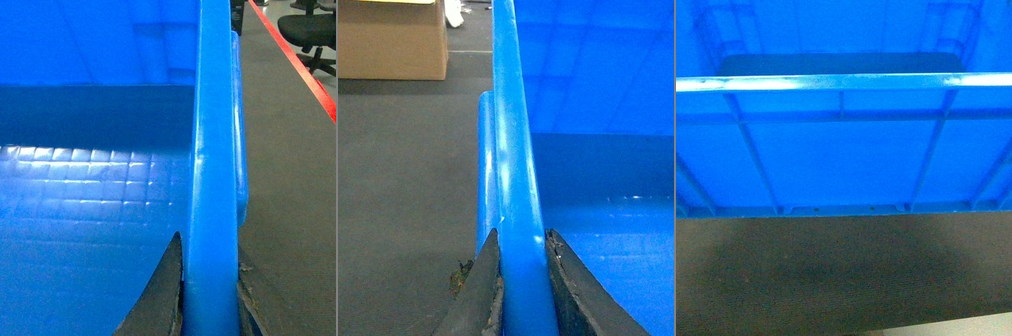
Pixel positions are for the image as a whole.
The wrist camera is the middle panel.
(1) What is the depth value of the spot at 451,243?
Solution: 421 mm
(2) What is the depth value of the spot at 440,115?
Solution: 728 mm
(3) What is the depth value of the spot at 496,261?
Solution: 80 mm
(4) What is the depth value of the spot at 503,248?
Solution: 85 mm
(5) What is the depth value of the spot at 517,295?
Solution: 75 mm
